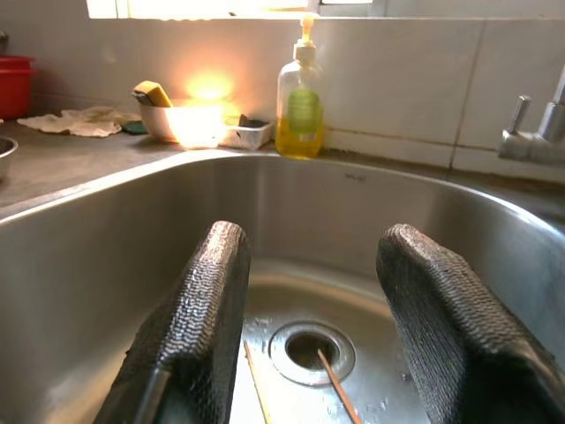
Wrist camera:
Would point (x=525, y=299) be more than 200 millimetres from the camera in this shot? Yes.
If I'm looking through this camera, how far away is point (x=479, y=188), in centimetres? Approx. 43.4 centimetres.
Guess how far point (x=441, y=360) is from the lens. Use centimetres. Approx. 6.7 centimetres.
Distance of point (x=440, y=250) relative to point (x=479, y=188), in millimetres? Approx. 408 millimetres.
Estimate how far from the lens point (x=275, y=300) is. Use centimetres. Approx. 54.0 centimetres.
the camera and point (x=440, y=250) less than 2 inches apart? No.
